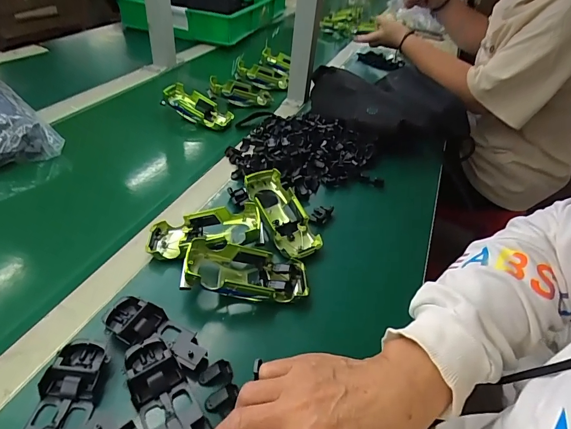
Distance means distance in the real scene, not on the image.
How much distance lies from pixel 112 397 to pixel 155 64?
81.2 centimetres

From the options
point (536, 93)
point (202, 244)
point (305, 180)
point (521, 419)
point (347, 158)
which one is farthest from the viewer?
point (536, 93)

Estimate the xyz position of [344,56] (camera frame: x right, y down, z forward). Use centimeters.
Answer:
(19.4, -51.9, 119.5)

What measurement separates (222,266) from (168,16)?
2.336 ft

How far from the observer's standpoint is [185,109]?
0.70 metres

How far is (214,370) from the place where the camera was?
32.2 centimetres

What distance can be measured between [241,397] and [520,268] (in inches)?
9.72

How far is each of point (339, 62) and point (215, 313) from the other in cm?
104.0

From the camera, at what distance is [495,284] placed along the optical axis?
298 millimetres

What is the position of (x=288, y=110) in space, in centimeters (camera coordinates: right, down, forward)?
(0.7, -22.7, 79.5)

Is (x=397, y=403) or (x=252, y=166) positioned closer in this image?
(x=397, y=403)

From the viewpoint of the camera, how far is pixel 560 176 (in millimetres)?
967

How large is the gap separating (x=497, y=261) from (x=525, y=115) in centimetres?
67.1

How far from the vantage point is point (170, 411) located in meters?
0.29

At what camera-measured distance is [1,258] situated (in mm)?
995

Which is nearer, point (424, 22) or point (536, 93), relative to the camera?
point (536, 93)

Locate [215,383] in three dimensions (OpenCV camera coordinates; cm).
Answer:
(-6.1, 14.9, 32.1)

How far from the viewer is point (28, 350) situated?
0.32 meters

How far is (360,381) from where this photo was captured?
262 mm

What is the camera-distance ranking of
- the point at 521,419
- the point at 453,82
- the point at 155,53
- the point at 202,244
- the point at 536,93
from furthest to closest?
the point at 453,82 → the point at 155,53 → the point at 536,93 → the point at 202,244 → the point at 521,419

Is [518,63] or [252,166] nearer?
[252,166]

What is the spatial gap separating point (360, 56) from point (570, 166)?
63.8 cm

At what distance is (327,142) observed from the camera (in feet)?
1.97
